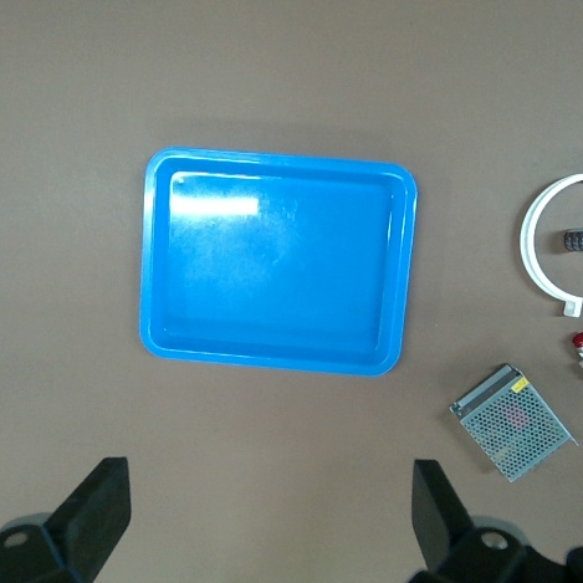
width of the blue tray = 33 cm
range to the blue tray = 63 cm
